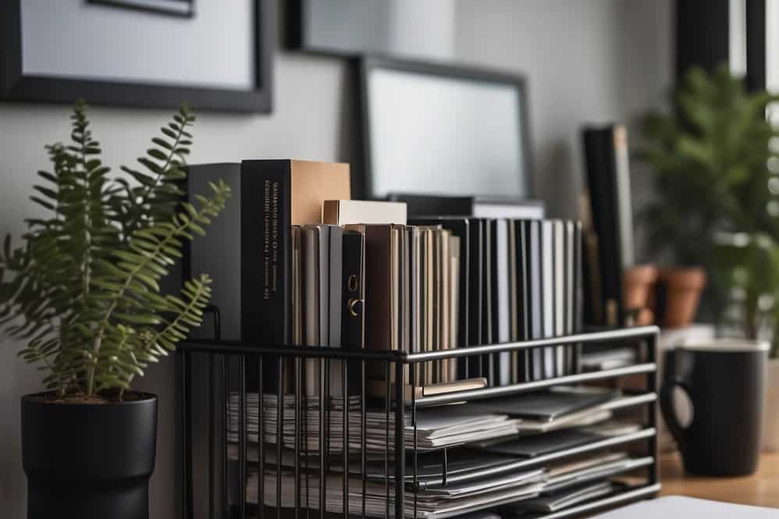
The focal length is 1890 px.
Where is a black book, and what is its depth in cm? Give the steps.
Position in the image: (274, 245)
Opposite edges: (251, 389), (293, 160)
Size in the image = √((293 - 251)² + (389 - 160)²) = 233 px
Real size ≈ 15.4 cm
Distance from the camera = focal length · real size / size in the image = 1890 · 15.4 / 233 = 124.9 cm
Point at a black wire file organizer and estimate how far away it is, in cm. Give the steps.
Position in the image: (358, 459)
Opposite edges: (183, 463), (653, 421)
Size in the image = √((653 - 183)² + (463 - 421)²) = 472 px
Real size ≈ 31.4 cm
Distance from the camera = focal length · real size / size in the image = 1890 · 31.4 / 472 = 125.7 cm
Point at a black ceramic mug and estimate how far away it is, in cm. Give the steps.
Position in the image: (718, 404)
Opposite edges: (716, 340), (719, 475)
Size in the image = √((719 - 716)² + (475 - 340)²) = 135 px
Real size ≈ 10.9 cm
Distance from the camera = focal length · real size / size in the image = 1890 · 10.9 / 135 = 152.6 cm
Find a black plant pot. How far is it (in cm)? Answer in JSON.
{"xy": [88, 485], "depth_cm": 118.0}
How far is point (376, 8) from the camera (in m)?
1.571
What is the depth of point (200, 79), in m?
1.387
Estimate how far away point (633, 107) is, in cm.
200.6
